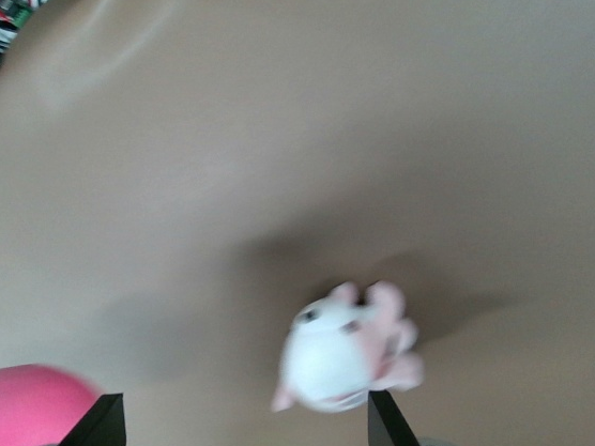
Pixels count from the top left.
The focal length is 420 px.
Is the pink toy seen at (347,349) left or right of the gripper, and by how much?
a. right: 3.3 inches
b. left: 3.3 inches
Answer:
a. right: 3.3 inches
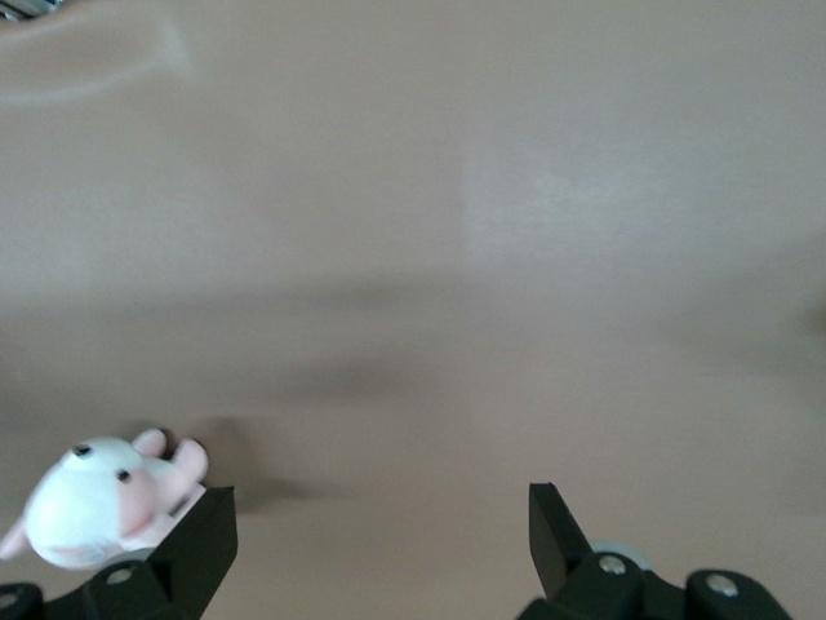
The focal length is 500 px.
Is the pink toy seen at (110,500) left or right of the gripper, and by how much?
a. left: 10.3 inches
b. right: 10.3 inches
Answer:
a. left: 10.3 inches
